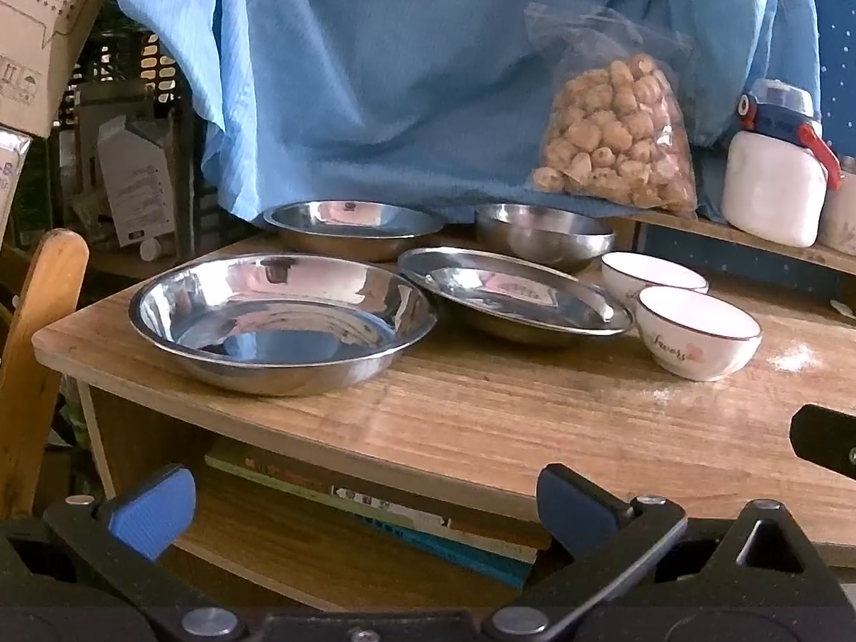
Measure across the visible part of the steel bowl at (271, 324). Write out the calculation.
True size ~ 14.8 cm
Opposite edges: (133, 324), (434, 324)
Apparent size = 434 - 133 = 301 px
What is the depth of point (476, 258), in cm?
38.3
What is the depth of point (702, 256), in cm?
54.2
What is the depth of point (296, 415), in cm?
23.3
